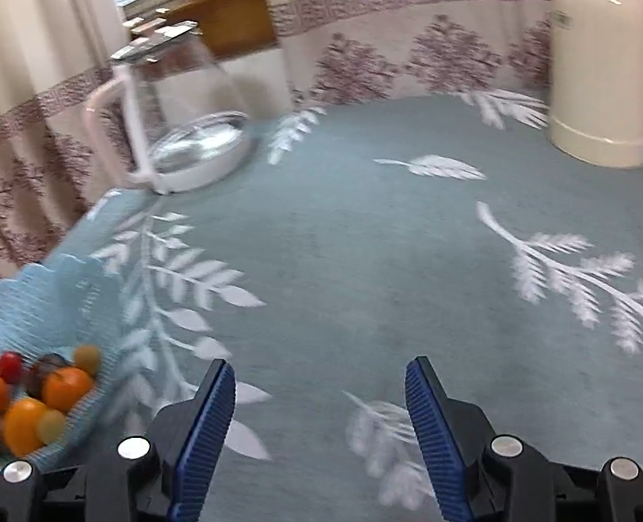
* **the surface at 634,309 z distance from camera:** 0.210m
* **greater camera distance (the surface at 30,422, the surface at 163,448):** the surface at 30,422
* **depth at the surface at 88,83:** 0.579m
